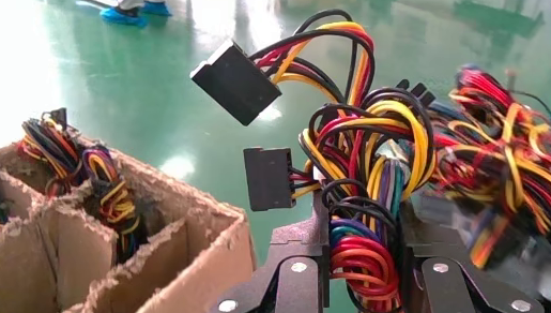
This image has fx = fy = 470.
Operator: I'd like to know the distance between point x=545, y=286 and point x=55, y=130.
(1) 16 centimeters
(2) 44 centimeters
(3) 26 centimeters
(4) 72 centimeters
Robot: 2
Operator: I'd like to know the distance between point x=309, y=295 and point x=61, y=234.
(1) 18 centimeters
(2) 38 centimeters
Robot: 2
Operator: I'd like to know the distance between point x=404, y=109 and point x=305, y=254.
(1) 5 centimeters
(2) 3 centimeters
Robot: 1
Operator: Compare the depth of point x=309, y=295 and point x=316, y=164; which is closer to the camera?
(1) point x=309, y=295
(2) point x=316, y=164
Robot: 1
